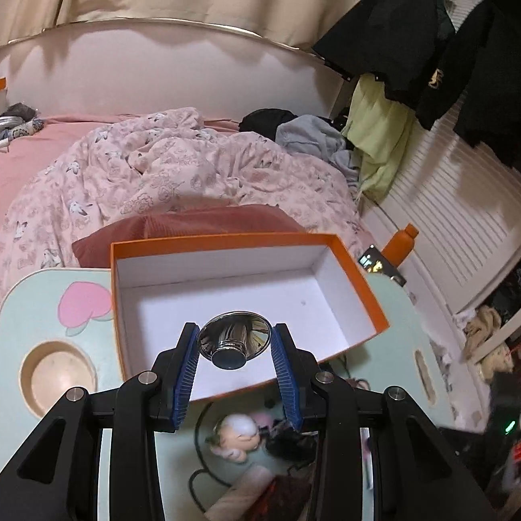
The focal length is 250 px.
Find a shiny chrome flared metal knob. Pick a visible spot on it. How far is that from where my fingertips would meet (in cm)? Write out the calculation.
Where the fingertips would meet: pixel (232, 332), depth ≈ 13.1 cm
Shiny chrome flared metal knob: pixel (234, 341), depth ≈ 11.7 cm
Ahead = object depth − fingertip depth = 11.7 − 13.1 = -1.4 cm
Right of the fingertips ≈ 0.1 cm
Down from the fingertips ≈ 0.1 cm
Total distance = √(ahead² + right² + down²) = √((-1.4)² + 0.1² + 0.1²) = 1.4 cm
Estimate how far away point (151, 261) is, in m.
0.204
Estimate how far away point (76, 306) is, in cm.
20.2
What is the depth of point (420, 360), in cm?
27.7
